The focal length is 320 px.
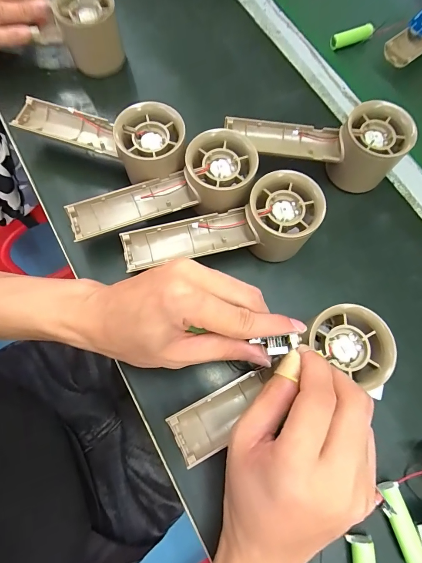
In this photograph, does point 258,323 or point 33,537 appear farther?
point 33,537

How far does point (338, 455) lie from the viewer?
15.3 centimetres

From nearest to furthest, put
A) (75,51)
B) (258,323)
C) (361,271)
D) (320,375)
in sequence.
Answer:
(320,375), (258,323), (361,271), (75,51)

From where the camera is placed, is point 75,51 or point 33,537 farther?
point 75,51

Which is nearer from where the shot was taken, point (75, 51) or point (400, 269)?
point (400, 269)

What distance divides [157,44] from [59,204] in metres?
0.237

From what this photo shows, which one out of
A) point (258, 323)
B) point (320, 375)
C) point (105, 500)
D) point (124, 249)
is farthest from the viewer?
point (105, 500)

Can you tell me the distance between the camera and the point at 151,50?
1.253ft

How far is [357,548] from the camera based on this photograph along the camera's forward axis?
0.212 meters

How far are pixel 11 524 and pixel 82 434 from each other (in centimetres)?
11.0

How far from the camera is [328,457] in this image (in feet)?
0.501

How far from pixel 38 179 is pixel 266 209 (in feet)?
0.750

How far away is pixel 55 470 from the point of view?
30.7 centimetres

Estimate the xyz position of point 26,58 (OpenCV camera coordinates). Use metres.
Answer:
(-0.189, -0.228, 0.327)

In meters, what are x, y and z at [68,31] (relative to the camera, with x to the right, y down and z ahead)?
(-0.135, -0.237, 0.303)

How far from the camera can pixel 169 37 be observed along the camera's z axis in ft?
1.250

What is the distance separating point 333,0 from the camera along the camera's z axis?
25.94 inches

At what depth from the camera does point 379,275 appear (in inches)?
11.26

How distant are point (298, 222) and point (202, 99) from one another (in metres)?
0.240

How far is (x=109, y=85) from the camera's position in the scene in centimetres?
35.4

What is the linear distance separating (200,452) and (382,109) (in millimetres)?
304

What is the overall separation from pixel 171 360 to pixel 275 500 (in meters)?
0.090

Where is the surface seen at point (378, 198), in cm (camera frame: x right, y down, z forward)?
(16.2, -8.1, 30.9)
